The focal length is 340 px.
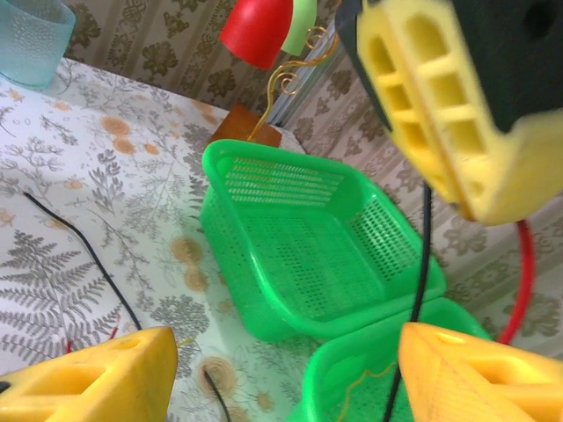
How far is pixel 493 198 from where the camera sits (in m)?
0.08

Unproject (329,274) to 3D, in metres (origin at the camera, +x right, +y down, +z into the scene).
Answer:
(0.070, 0.098, 0.528)

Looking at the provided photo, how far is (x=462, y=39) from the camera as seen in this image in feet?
0.20

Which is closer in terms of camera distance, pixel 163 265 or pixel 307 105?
pixel 163 265

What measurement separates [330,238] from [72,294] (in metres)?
0.40

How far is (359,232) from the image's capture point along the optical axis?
2.084ft

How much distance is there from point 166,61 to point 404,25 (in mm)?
695

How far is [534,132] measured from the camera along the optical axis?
6.1cm

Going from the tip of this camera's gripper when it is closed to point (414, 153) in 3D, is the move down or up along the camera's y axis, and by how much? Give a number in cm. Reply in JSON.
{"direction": "up", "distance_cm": 5.2}

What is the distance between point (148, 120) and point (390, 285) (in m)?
0.47

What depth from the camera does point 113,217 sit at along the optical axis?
1.225 ft

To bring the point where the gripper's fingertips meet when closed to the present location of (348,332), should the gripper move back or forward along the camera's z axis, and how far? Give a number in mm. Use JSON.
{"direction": "forward", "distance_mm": 228}

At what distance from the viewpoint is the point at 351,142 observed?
2.418 ft

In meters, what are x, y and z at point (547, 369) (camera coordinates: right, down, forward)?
(0.051, 0.031, 0.065)

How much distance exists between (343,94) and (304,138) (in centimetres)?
13.8

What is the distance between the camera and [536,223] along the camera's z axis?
48.9 cm

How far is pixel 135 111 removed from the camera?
0.53m

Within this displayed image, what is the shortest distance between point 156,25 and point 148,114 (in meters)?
0.19

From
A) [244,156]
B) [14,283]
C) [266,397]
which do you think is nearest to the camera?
[14,283]

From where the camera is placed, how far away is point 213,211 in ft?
1.29

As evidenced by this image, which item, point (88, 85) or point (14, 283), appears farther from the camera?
point (88, 85)

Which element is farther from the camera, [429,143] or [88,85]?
[88,85]

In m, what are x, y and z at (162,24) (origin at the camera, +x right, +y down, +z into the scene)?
(-0.219, -0.336, 0.612)

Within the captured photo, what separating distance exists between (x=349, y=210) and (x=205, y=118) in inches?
12.61

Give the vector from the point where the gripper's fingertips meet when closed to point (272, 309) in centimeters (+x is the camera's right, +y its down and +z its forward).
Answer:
(-1.2, 5.8, 23.2)

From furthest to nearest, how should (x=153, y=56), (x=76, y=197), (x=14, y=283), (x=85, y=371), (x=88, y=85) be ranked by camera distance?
1. (x=153, y=56)
2. (x=88, y=85)
3. (x=76, y=197)
4. (x=14, y=283)
5. (x=85, y=371)

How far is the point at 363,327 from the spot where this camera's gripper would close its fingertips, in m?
0.27
